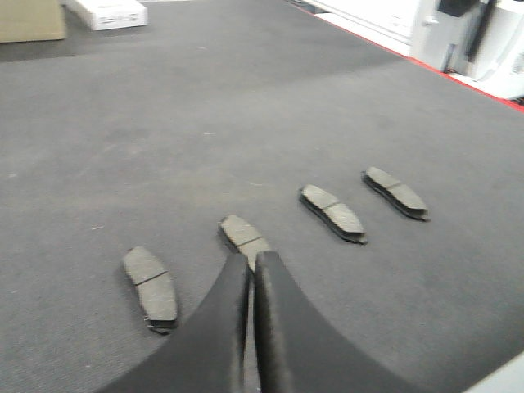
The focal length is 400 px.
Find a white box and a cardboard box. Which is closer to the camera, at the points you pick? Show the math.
White box: pixel (101, 14), depth ≈ 102.8 cm
Cardboard box: pixel (26, 20), depth ≈ 91.1 cm
Compare the depths: 91.1 < 102.8
Closer to the camera: cardboard box
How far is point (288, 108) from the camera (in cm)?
75.5
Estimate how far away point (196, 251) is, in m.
0.450
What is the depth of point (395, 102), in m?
0.803
